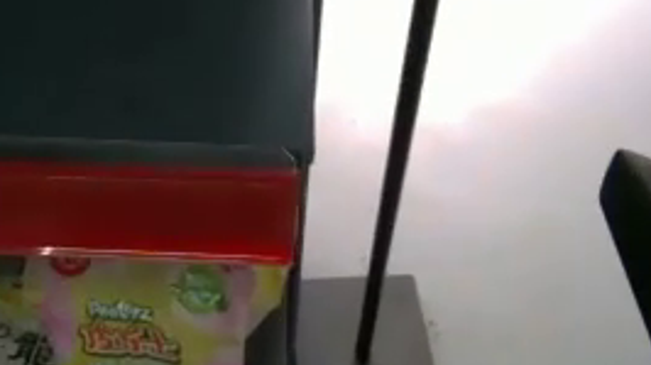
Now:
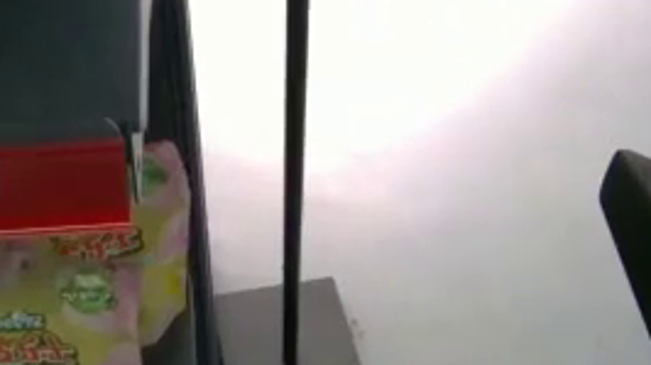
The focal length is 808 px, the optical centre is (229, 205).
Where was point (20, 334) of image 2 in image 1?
[125, 324]
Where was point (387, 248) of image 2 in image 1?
[472, 251]
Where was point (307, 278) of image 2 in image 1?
[389, 275]
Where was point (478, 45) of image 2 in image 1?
[586, 46]
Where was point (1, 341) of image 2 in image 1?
[104, 329]
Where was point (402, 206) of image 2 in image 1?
[491, 209]
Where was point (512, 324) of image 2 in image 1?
[596, 344]
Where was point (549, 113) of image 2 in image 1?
out of view
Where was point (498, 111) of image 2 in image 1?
[600, 118]
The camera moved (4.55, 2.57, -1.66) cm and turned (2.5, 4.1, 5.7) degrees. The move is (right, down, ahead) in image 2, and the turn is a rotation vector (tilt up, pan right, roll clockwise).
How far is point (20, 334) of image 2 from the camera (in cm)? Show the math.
Same point in image 1: (125, 324)
Lens distortion: small
Without the rotation = (125, 324) rotated by (-2.5, -4.1, -5.7) degrees = (79, 375)
Parallax in x = 79 - 20 = 59 px
Pixels from centre = 79 - 229 = -150 px
Depth = (focal length * move right - pixels from centre * move ahead) / parallax = (808 * 4.55 - (-150) * (-1.66)) / 59 = (3676.4 - 249) / 59 = 3427.4 / 59 = 58.1 cm
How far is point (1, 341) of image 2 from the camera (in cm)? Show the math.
Same point in image 1: (104, 329)
Lens distortion: small
Without the rotation = (104, 329) rotated by (-2.5, -4.1, -5.7) degrees = (58, 382)
Parallax in x = 58 - 1 = 57 px
Pixels from centre = 58 - 229 = -171 px
Depth = (focal length * move right - pixels from centre * move ahead) / parallax = (808 * 4.55 - (-171) * (-1.66)) / 57 = (3676.4 - 283.86) / 57 = 3392.54 / 57 = 59.5 cm
